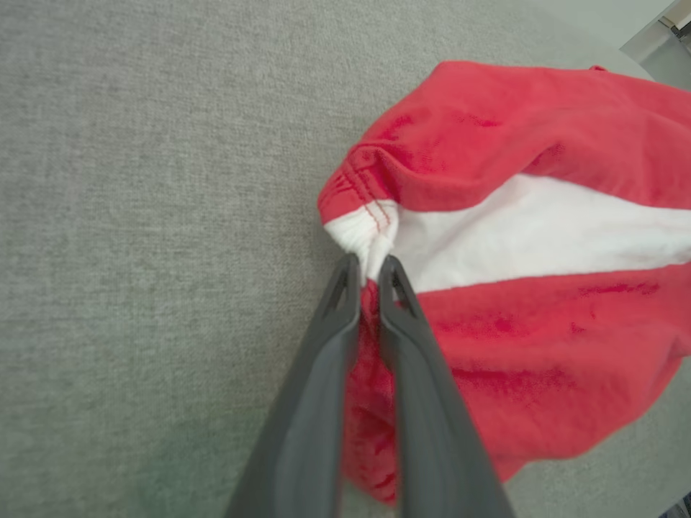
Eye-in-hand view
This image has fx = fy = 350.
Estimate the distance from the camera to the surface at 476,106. 13.3 cm
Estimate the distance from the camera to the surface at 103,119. 10.8 cm
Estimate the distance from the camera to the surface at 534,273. 12.2 cm
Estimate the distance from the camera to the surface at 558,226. 12.6 cm
